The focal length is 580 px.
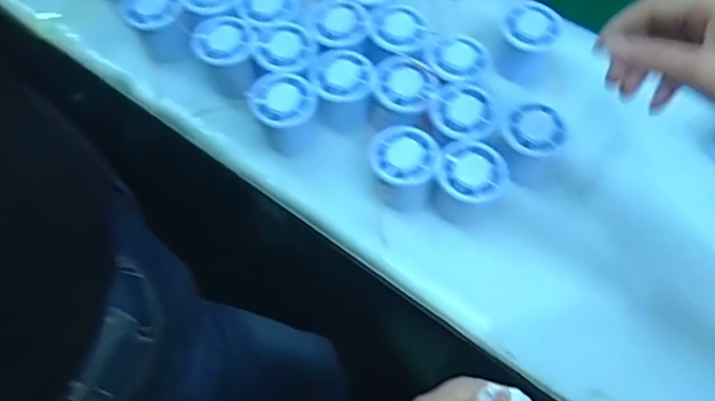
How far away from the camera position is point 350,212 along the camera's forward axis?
51.8 centimetres

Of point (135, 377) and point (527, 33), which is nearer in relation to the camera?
point (135, 377)

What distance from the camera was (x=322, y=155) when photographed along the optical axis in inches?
21.31

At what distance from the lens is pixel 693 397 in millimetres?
470

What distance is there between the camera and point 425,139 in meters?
0.49

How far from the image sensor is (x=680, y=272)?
50.7 centimetres

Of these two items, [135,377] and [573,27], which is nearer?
[135,377]

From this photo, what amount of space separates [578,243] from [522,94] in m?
0.16

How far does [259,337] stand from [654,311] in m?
0.35

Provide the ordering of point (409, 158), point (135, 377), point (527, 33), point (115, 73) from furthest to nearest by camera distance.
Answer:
point (115, 73)
point (527, 33)
point (409, 158)
point (135, 377)

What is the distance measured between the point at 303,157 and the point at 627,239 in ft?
0.99

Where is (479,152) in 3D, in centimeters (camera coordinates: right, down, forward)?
(10.3, -4.0, 49.2)

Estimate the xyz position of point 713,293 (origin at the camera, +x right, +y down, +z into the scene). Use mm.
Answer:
(303, 79, 497)

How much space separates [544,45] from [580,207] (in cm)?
15.3

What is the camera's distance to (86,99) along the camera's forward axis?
716mm

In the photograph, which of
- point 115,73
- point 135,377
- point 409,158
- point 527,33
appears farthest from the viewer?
point 115,73

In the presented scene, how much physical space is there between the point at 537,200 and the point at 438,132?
112 mm

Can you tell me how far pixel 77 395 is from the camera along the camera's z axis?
0.33 metres

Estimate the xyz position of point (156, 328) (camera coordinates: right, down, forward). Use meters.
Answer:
(-0.130, 0.083, 0.378)

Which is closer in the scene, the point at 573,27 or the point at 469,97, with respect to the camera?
the point at 469,97

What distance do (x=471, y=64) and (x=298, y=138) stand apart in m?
0.17

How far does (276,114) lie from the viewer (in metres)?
0.51

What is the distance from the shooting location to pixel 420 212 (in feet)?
1.71
